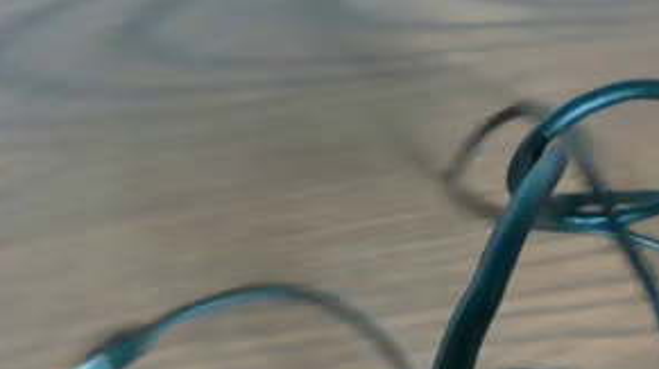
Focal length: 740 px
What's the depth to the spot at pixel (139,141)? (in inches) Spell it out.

sixteen inches

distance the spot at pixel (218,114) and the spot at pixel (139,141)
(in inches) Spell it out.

two inches

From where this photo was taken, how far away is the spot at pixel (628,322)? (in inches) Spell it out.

fifteen inches

